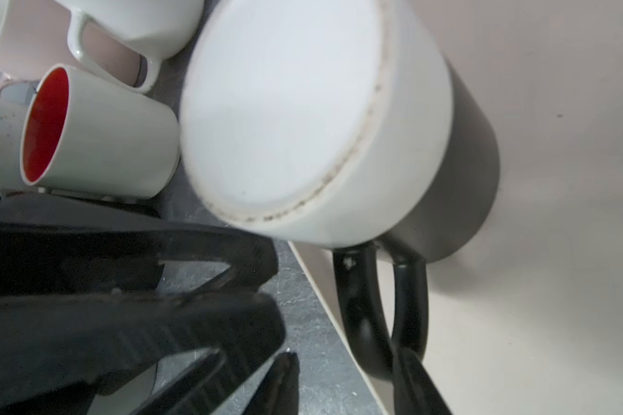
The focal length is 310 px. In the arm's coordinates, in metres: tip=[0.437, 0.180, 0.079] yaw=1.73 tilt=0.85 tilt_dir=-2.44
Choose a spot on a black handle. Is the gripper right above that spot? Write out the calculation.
Black handle: at (359, 301)
Going straight down, the gripper lands at: (348, 362)
Gap right in the picture ≈ 0.007 m
Gap up in the picture ≈ 0.018 m
Picture right, in the arm's axes = (cos(yaw), sin(yaw)) = (cos(1.73), sin(1.73)) = (-0.159, 0.987)
Picture up, in the arm's axes = (-sin(yaw), cos(yaw)) = (-0.987, -0.159)
Move = gap right × picture right + gap up × picture up = 0.007 × (-0.159, 0.987) + 0.018 × (-0.987, -0.159) = (-0.019, 0.004) m
Goal = tip + move = (0.437, 0.180) + (-0.019, 0.004) = (0.418, 0.184) m
Distance to move = √((-0.019)² + 0.004²) = 0.019 m
Lined up (within 0.02 m)? 0.019 < 0.02, so yes
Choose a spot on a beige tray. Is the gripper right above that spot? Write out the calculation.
Beige tray: at (614, 349)
Going straight down, the gripper lands at: (348, 362)
Gap right in the picture ≈ 0.076 m
Gap up in the picture ≈ 0.000 m
Picture right, in the arm's axes = (cos(yaw), sin(yaw)) = (cos(1.73), sin(1.73)) = (-0.159, 0.987)
Picture up, in the arm's axes = (-sin(yaw), cos(yaw)) = (-0.987, -0.159)
Move = gap right × picture right + gap up × picture up = 0.076 × (-0.159, 0.987) + 0.000 × (-0.987, -0.159) = (-0.012, 0.075) m
Goal = tip + move = (0.437, 0.180) + (-0.012, 0.075) = (0.425, 0.255) m
Distance to move = √((-0.012)² + 0.075²) = 0.076 m
Lined up (within 0.02 m)? 0.076 ≥ 0.02, so no
